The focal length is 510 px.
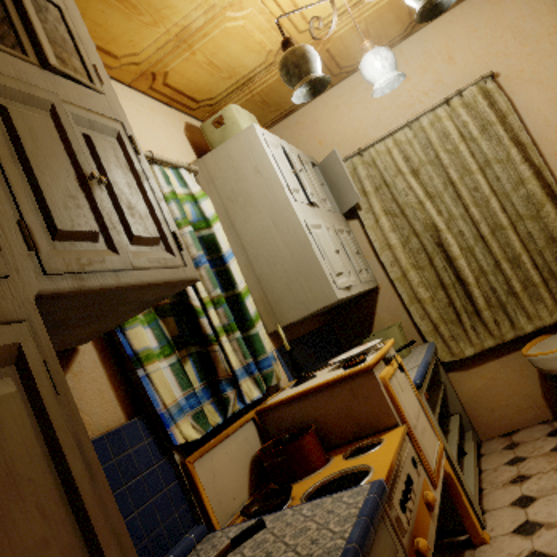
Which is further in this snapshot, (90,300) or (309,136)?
(309,136)

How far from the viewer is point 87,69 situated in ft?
4.71

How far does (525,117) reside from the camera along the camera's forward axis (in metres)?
3.66

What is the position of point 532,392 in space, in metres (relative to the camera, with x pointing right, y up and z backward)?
(1.79, -0.81, -3.73)

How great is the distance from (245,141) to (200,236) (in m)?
0.68

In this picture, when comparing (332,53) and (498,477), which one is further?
(332,53)

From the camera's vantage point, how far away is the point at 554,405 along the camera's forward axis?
368 cm

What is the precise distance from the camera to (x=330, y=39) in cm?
339

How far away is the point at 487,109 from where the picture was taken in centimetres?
360

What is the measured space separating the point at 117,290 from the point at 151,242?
0.25 meters

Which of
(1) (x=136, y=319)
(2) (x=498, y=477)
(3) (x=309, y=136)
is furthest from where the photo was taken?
(3) (x=309, y=136)

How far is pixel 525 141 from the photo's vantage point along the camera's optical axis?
3570 millimetres

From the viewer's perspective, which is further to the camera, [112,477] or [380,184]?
[380,184]

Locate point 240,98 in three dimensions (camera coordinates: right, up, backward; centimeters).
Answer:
(-27, 125, -358)

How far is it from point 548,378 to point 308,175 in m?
2.07

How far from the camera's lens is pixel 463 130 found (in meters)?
3.71

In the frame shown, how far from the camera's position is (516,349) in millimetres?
3750

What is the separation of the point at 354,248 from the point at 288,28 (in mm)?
1519

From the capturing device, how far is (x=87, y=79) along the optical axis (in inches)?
56.1

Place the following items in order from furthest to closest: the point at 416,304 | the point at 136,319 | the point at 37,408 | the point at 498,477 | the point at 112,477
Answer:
the point at 416,304, the point at 498,477, the point at 136,319, the point at 112,477, the point at 37,408

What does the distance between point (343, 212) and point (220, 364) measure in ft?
7.30

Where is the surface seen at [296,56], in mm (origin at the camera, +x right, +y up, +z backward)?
(75, 996, -2326)

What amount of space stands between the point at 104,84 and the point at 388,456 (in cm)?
151
